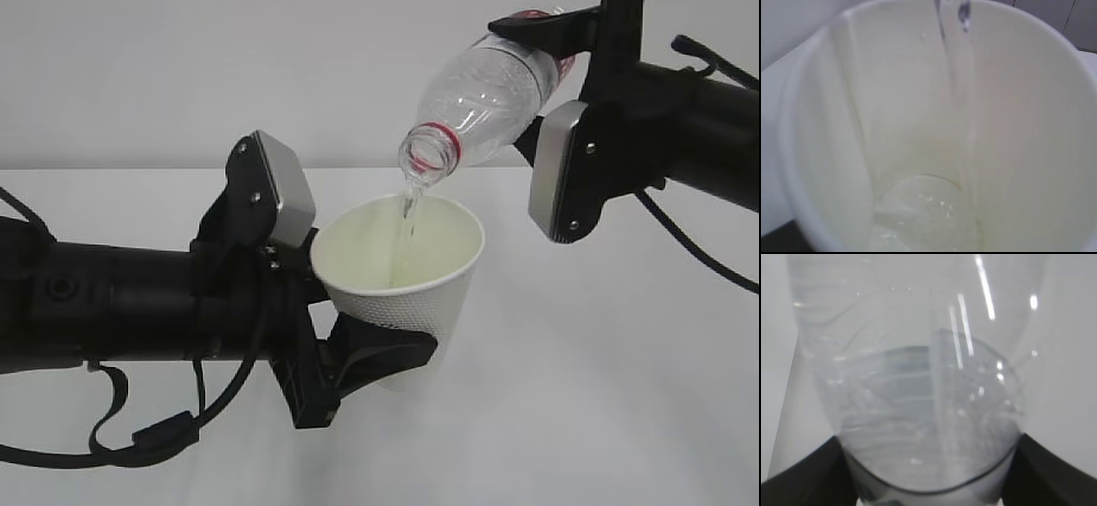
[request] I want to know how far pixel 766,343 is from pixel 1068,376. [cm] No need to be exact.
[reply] 38 centimetres.
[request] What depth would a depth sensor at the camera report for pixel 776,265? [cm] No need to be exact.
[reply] 38 centimetres.
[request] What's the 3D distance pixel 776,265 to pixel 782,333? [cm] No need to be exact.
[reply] 10 centimetres.
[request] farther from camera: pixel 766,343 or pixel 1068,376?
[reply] Pixel 766,343.
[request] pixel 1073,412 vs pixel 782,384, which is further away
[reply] Pixel 782,384.
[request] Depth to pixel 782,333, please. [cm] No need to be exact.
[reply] 38 centimetres.
